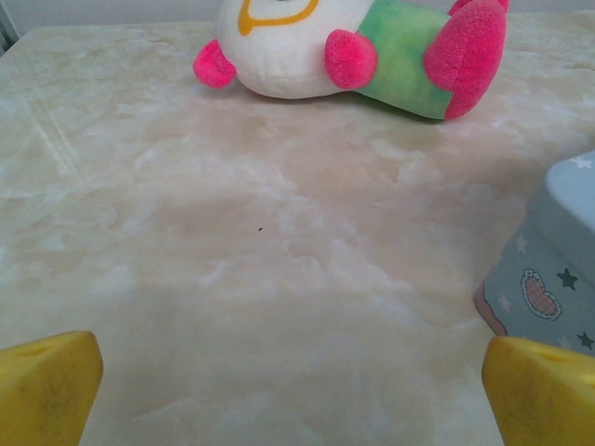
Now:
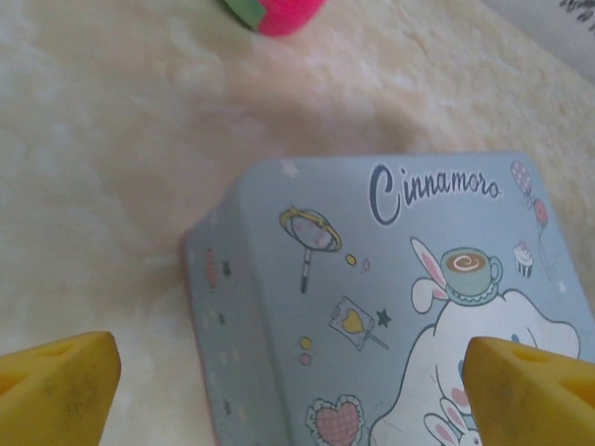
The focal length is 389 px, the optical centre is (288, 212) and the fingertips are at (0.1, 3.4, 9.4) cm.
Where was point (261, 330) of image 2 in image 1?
out of view
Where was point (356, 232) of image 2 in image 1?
out of view
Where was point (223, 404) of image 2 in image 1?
out of view
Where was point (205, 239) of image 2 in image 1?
[517, 271]
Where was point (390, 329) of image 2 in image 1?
out of view
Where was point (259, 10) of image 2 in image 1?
[446, 97]
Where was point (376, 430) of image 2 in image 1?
out of view
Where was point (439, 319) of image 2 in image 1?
out of view
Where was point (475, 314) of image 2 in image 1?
out of view
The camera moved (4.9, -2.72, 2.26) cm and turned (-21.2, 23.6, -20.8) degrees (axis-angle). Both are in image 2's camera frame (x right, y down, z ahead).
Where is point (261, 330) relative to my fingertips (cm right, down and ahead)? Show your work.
Same point in image 1: out of view, so can't triangulate
Estimated depth ≈ 10.9 cm
Right of the camera = (x - centre x) × depth / focal length = (261 - 288) × 10.9 / 389 = -0.8 cm
Down from the camera = (y - centre y) × depth / focal length = (330 - 212) × 10.9 / 389 = 3.3 cm
Offset = (right, down, depth) - fingertips = (-0.8, 3.3, 10.9) - (0.1, 3.4, 9.4) = (-0.9, -0.1, 1.5) cm
Would closing now pinch that exact spot? maybe
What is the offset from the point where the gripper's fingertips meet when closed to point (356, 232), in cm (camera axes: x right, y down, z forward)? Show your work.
Same point in image 1: out of view, so can't triangulate
Estimated depth ≈ 12.9 cm
Right of the camera = (x - centre x) × depth / focal length = (356 - 288) × 12.9 / 389 = 2.3 cm
Down from the camera = (y - centre y) × depth / focal length = (232 - 212) × 12.9 / 389 = 0.7 cm
Offset = (right, down, depth) - fingertips = (2.3, 0.7, 12.9) - (0.1, 3.4, 9.4) = (2.2, -2.7, 3.5) cm
Would closing now pinch that exact spot? no
